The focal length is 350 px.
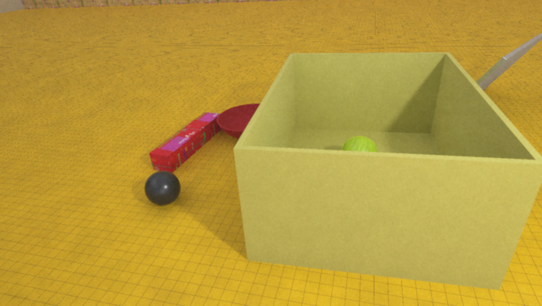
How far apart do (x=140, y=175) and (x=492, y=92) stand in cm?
88.7

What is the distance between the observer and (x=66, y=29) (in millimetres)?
2224

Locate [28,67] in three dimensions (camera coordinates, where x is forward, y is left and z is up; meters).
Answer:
(1.438, 0.993, 0.351)

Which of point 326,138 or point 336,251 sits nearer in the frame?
point 336,251

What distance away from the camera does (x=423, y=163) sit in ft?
1.129

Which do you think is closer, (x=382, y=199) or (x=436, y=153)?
(x=382, y=199)

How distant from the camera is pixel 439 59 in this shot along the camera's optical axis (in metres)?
0.660

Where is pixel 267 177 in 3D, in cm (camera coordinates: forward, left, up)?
(39.1, 0.4, -2.8)

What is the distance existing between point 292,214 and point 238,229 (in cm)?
13.8

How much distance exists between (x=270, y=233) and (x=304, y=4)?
2.502m

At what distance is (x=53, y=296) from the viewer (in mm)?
432

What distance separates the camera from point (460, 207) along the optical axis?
361 millimetres

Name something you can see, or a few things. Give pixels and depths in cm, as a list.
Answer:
- ball [162,188]: 54.6 cm
- box [185,143]: 69.0 cm

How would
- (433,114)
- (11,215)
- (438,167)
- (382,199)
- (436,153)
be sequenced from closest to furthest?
(438,167), (382,199), (11,215), (436,153), (433,114)

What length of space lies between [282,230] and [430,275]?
0.181 metres

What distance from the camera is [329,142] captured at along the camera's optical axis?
28.61 inches

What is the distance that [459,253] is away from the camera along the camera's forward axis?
1.278ft

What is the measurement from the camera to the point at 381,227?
15.51 inches
